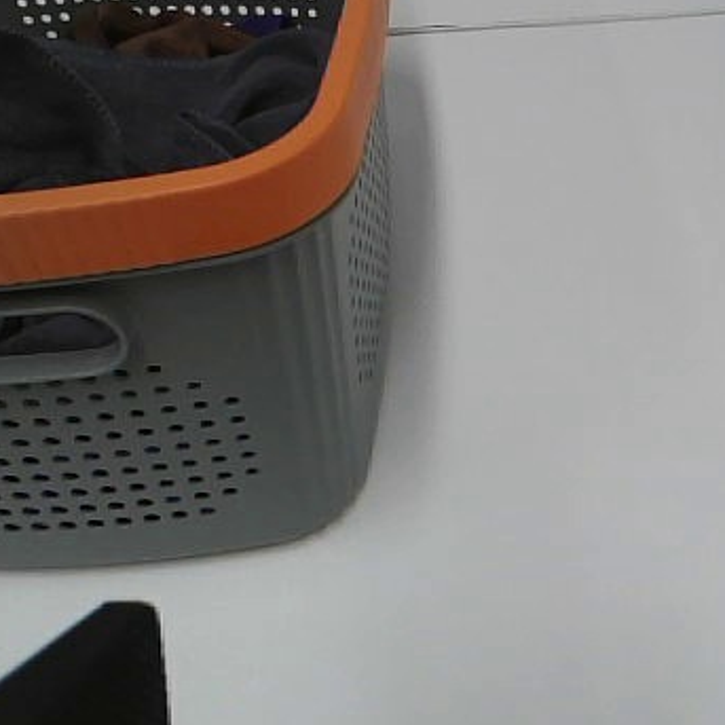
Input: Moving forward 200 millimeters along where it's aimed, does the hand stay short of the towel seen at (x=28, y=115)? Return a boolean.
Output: True
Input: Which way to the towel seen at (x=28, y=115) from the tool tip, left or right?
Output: Left!
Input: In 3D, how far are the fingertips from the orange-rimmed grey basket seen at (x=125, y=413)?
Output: About 256 millimeters straight-line.
